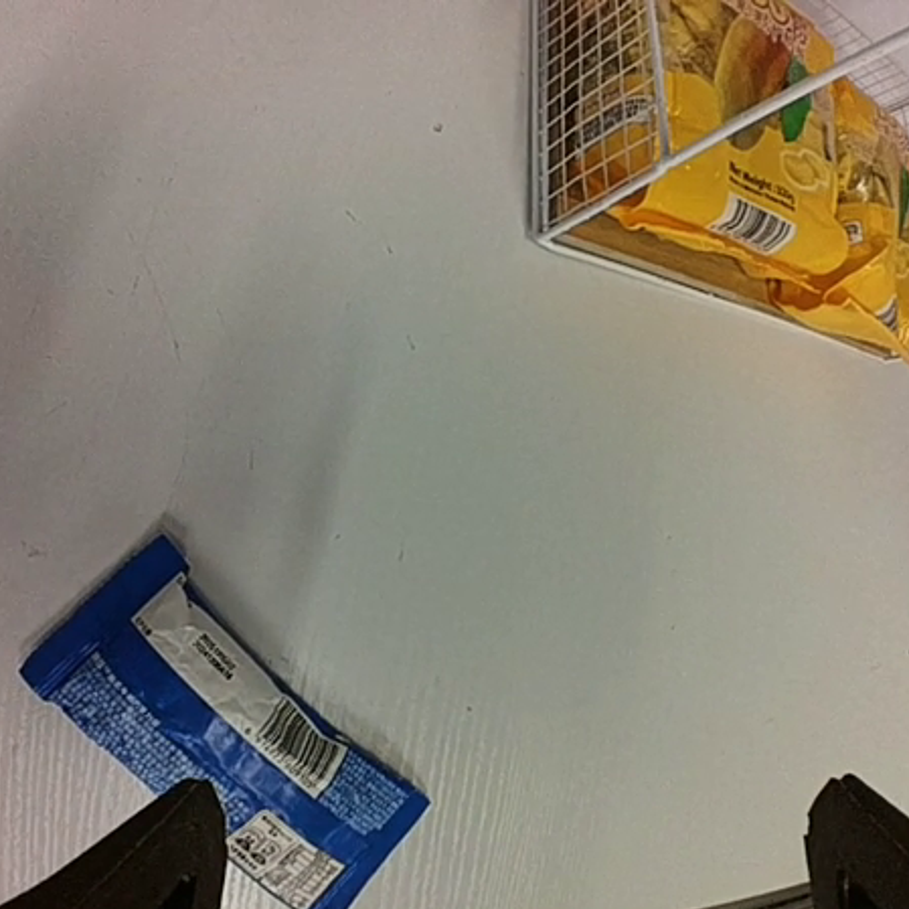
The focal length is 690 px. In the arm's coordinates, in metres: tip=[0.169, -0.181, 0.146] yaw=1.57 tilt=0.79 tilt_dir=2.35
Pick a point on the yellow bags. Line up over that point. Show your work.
Yellow bags: pixel (762, 162)
Spot straight below the gripper: (267, 666)
Gap right in the picture ≈ 0.177 m
Gap up in the picture ≈ 0.200 m
Picture right, in the arm's axes = (cos(yaw), sin(yaw)) = (cos(1.57), sin(1.57)) = (0.001, 1.000)
Picture up, in the arm's axes = (-sin(yaw), cos(yaw)) = (-1.000, 0.001)
Move = gap right × picture right + gap up × picture up = 0.177 × (0.001, 1.000) + 0.200 × (-1.000, 0.001) = (-0.200, 0.177) m
Goal = tip + move = (0.169, -0.181) + (-0.200, 0.177) = (-0.031, -0.004) m
Length of the move = √((-0.200)² + 0.177²) = 0.267 m
Lined up already (within 0.02 m)? 0.267 ≥ 0.02, so no
